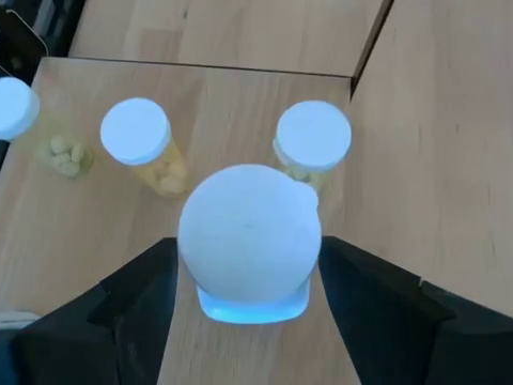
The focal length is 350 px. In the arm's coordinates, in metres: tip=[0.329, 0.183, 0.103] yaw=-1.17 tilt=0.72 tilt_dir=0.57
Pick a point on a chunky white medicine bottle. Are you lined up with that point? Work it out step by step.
Chunky white medicine bottle: at (250, 241)
Going straight down, the gripper lands at: (255, 247)
Gap right in the image ≈ 0.000 m
Gap up in the image ≈ -0.002 m
Image right, in the arm's axes = (cos(yaw), sin(yaw)) = (cos(-1.17), sin(-1.17)) = (0.390, -0.921)
Image up, in the arm's axes = (-sin(yaw), cos(yaw)) = (0.921, 0.390)
Move = gap right * image right + gap up * image up = 0.000 * (0.390, -0.921) + (-0.002) * (0.921, 0.390) = (-0.002, -0.001) m
Target = tip + move = (0.329, 0.183) + (-0.002, -0.001) = (0.327, 0.182) m
Length of the move = sqrt((-0.002)^2 + (-0.001)^2) = 0.002 m
Lined up (within 0.02 m)? 0.002 < 0.02, so yes
